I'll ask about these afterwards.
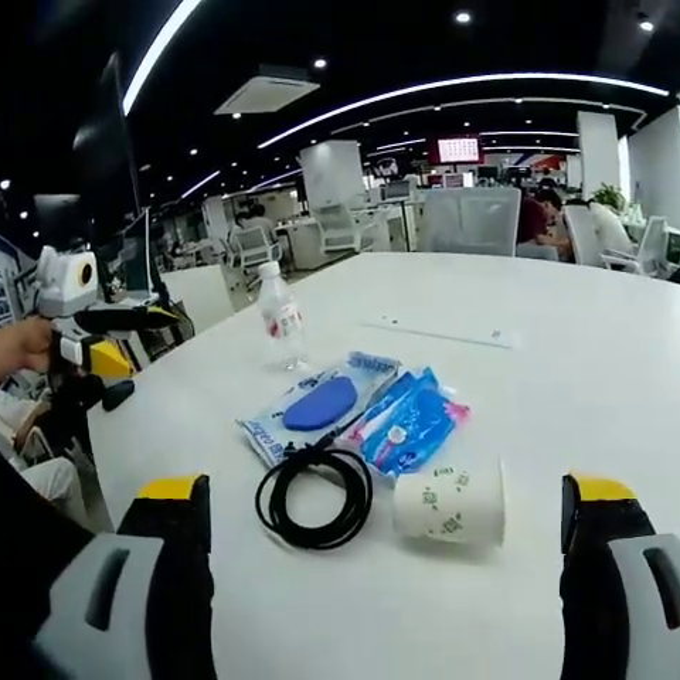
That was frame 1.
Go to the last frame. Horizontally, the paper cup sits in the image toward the right.
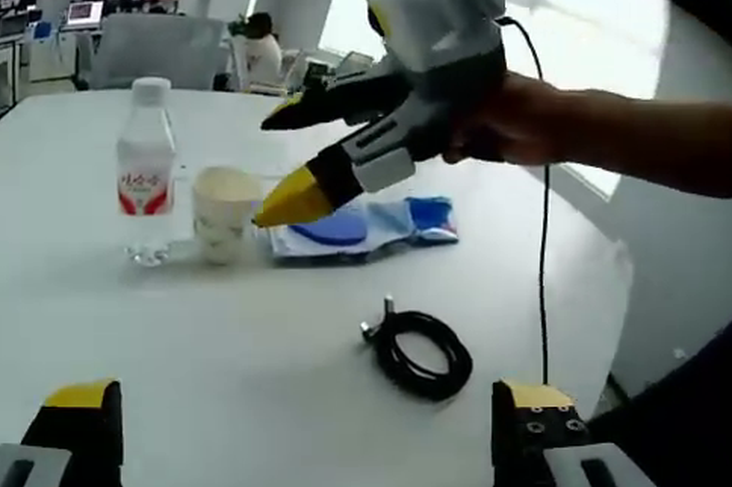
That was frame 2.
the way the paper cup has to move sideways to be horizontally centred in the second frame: right.
